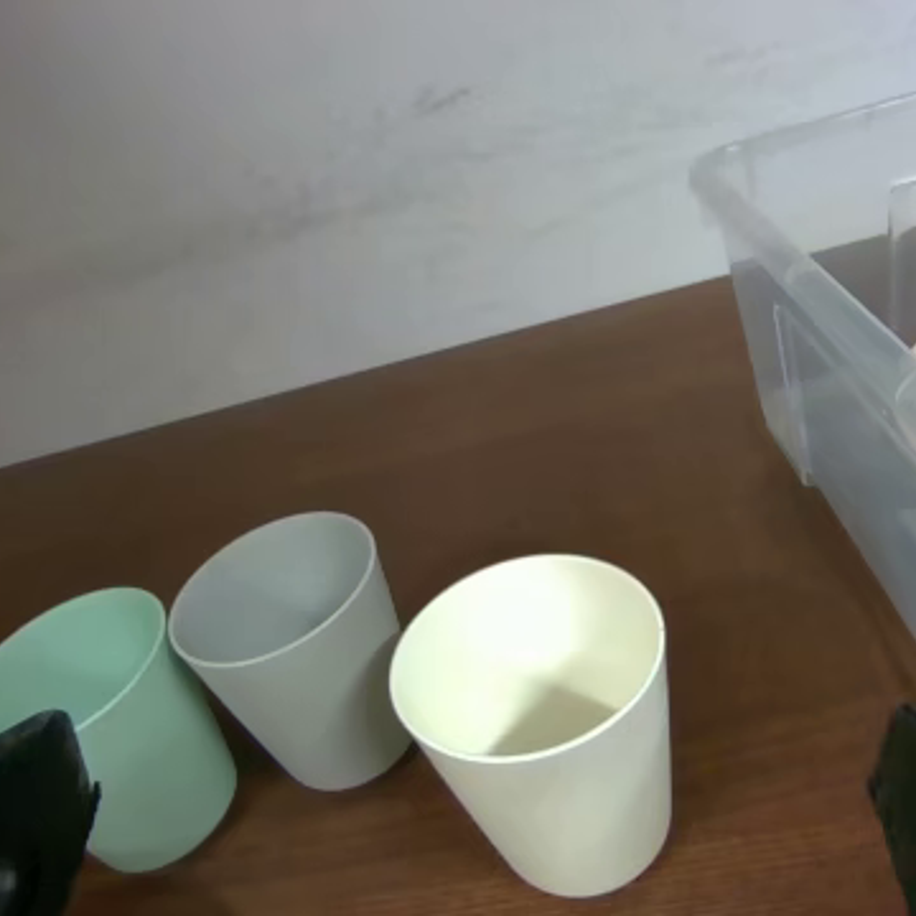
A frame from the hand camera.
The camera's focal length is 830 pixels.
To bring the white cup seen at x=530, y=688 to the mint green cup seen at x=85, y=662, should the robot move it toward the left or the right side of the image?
Left
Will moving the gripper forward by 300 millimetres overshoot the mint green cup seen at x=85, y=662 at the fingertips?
Yes
